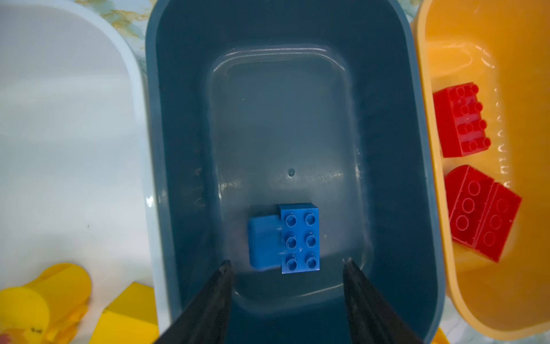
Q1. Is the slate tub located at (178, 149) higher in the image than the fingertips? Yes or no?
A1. Yes.

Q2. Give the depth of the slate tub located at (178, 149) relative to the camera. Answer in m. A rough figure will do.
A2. Approx. 0.12 m.

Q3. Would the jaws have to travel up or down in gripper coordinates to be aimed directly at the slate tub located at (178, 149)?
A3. Up.

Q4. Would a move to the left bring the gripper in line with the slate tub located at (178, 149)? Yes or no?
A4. Yes.

